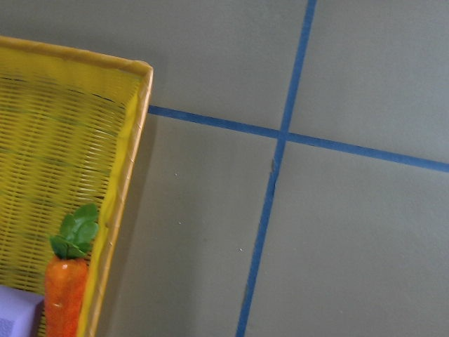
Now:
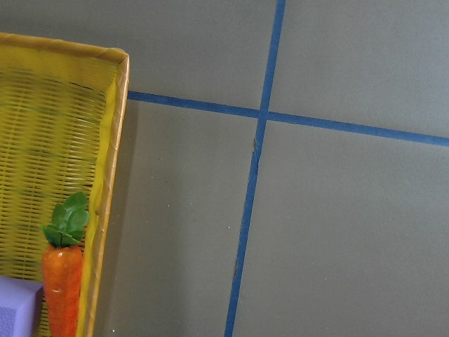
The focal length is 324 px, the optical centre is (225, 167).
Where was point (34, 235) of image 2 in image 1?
[40, 245]
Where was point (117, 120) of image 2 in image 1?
[136, 132]
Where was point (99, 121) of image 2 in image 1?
[117, 133]
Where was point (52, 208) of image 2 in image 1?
[62, 218]
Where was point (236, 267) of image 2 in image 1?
[246, 293]
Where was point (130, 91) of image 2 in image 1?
[150, 105]
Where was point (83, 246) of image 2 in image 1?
[88, 260]
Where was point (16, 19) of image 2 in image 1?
[45, 30]
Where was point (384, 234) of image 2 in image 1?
[406, 268]
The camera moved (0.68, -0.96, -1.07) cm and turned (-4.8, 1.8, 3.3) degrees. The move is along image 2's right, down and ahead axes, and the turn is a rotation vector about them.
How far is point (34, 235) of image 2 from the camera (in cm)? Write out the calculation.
In image 1: (40, 245)
Lens distortion: small
With the camera's turn undone = (40, 245) rotated by (4.8, -1.8, -3.3) degrees = (34, 229)
Disparity in y = 229 - 235 = -6 px, too small to triangulate
Depth ≈ 38.5 cm
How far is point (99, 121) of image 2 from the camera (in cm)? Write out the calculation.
In image 1: (117, 133)
Lens distortion: small
With the camera's turn undone = (117, 133) rotated by (4.8, -1.8, -3.3) degrees = (102, 111)
Disparity in y = 111 - 121 = -10 px
Pixels from centre = 111 - 167 = -56 px
Depth = (focal length · move down - pixels from centre · move ahead) / disparity = (324 · (-0.96) - (-56) · (-1.07)) / (-10) = (-311.04 - 59.92) / (-10) = -370.96 / (-10) = 37.1 cm
